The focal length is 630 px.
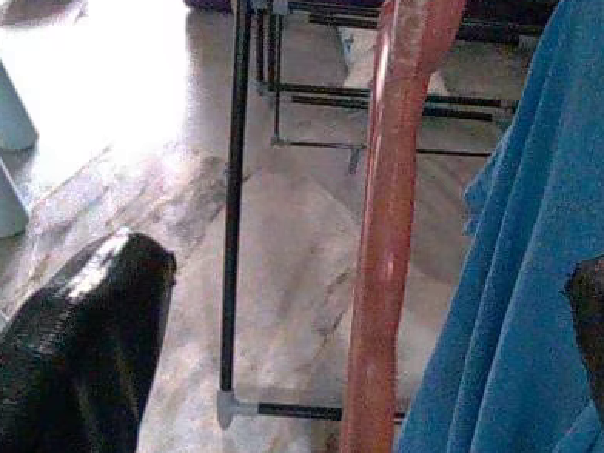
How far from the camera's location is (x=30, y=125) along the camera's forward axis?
116.0cm

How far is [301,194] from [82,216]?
1.272 feet

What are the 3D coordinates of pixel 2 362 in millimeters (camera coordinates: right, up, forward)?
(-31, -14, 66)

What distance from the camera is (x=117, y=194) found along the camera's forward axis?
1.13m

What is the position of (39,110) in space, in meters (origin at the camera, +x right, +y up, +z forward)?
(-0.526, 0.233, 1.264)

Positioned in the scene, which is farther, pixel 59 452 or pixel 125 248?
pixel 125 248

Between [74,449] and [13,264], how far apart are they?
1.03 meters

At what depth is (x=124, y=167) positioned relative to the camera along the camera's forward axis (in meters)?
1.17

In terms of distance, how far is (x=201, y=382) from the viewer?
0.89 metres

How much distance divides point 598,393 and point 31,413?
7.7 cm

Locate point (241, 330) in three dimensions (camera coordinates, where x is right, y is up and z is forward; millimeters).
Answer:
(-92, -160, 955)

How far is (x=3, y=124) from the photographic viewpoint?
112.6cm

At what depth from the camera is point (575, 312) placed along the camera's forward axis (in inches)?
3.97

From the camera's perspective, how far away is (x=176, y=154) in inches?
47.51

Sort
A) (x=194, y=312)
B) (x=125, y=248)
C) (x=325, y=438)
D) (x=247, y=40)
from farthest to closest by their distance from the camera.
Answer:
(x=194, y=312) > (x=325, y=438) > (x=247, y=40) > (x=125, y=248)

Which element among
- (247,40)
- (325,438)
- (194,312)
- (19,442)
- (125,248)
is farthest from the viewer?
(194,312)

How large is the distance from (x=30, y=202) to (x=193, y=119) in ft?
1.19

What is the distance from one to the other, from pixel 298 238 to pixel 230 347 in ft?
1.08

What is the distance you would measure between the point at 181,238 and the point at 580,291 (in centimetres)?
100.2

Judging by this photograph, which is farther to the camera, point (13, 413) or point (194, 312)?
point (194, 312)

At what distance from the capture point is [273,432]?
2.796 ft

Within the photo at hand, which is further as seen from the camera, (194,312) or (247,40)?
(194,312)

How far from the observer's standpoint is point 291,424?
0.86 meters
